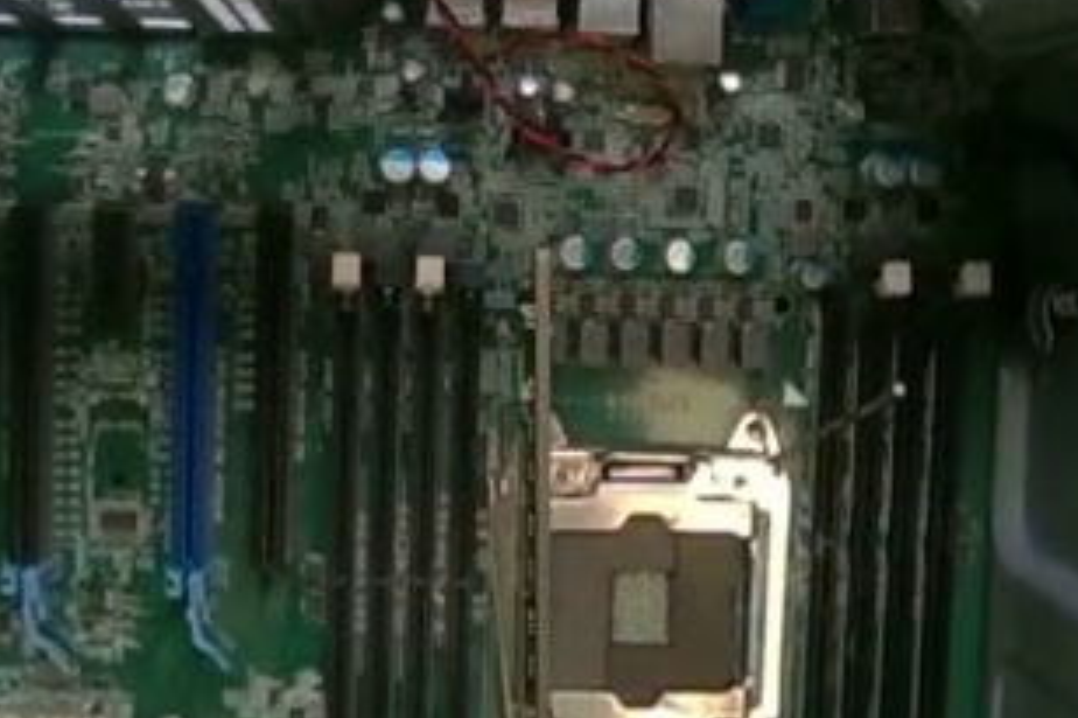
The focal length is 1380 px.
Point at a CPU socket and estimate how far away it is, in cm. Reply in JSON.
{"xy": [666, 548], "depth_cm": 35.7}
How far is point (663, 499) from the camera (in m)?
0.357
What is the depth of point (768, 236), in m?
0.357
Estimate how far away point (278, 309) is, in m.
0.352
